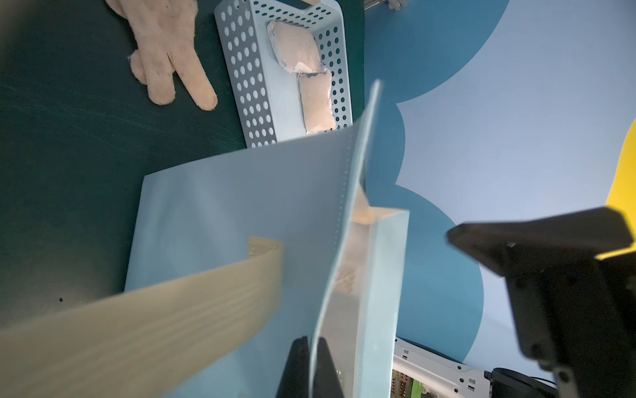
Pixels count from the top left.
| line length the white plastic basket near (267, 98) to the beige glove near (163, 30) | 12.2 centimetres |
